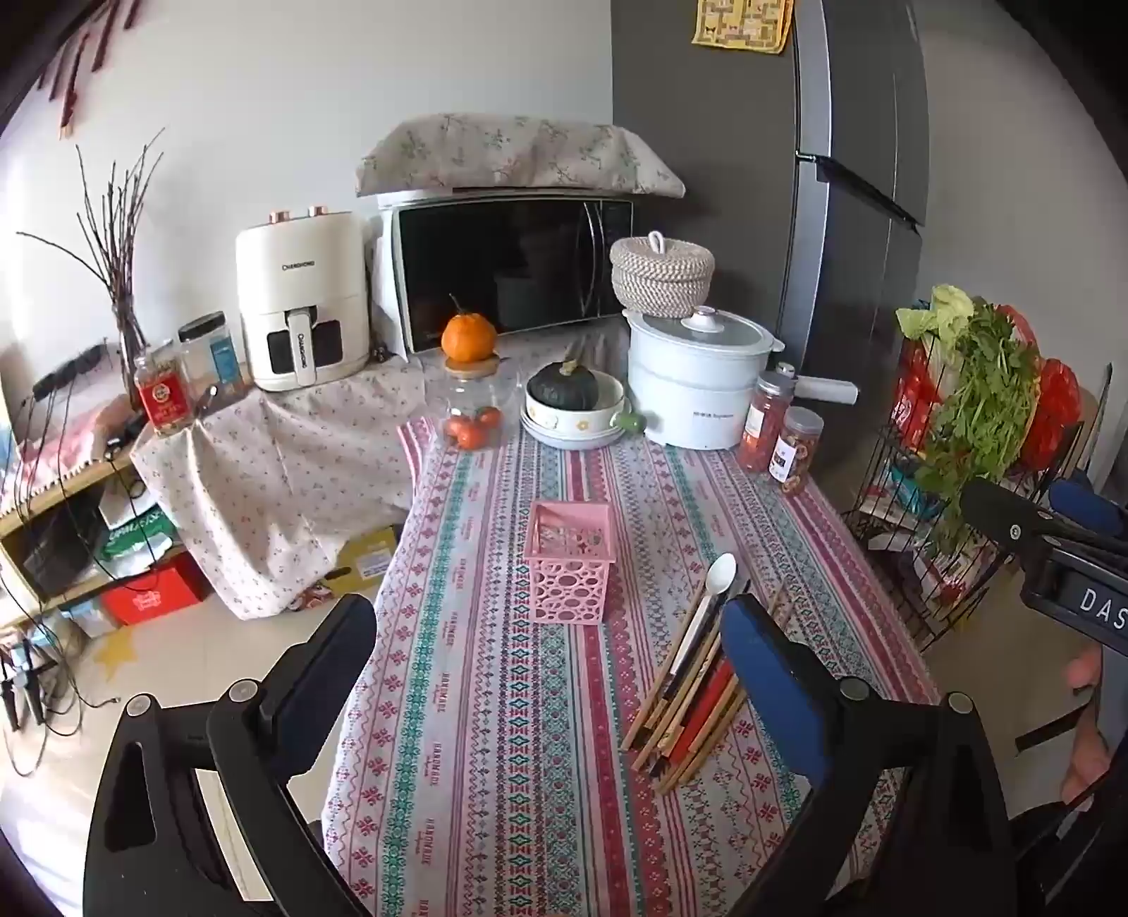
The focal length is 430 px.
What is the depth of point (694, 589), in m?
0.45
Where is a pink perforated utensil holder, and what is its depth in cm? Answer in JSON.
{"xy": [565, 587], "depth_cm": 38.2}
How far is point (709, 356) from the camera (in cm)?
54.9
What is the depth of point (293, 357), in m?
0.56
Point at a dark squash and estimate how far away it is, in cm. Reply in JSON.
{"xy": [565, 386], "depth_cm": 62.5}
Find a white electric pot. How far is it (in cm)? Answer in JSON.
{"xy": [695, 370], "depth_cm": 56.8}
